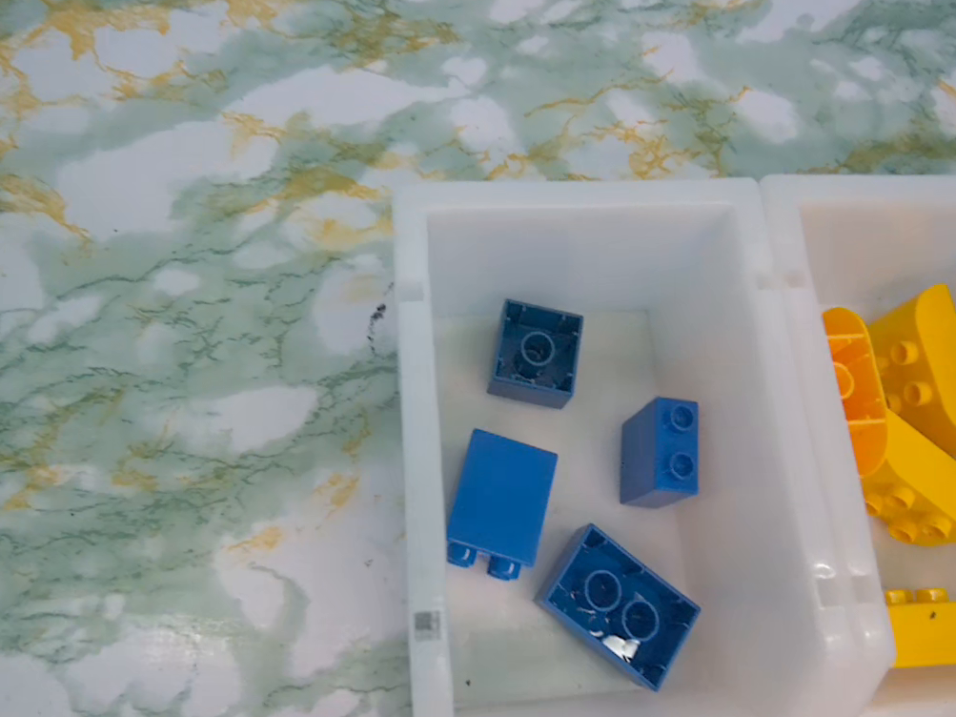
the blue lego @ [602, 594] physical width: 3 cm.
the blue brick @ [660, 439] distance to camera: 23 cm.
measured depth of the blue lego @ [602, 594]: 24 cm.
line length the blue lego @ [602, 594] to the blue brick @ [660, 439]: 6 cm.
